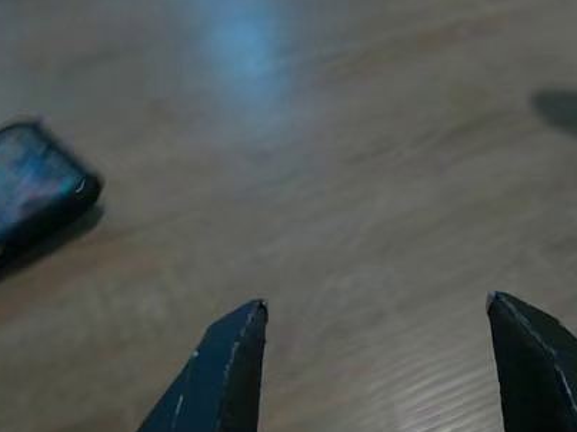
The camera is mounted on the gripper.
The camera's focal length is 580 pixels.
The depth of point <394, 181> is 273 mm.
Point <56, 414> is at a depth of 206 mm.
The z-distance from the camera to point <456, 131> is 293 mm.
The camera's distance to point <393, 255> is greater than its distance to point <217, 395> by 166 mm.
From where the picture was taken, point <132, 173> is about 288 mm away.
Point <337, 311> is at a depth of 227 mm.
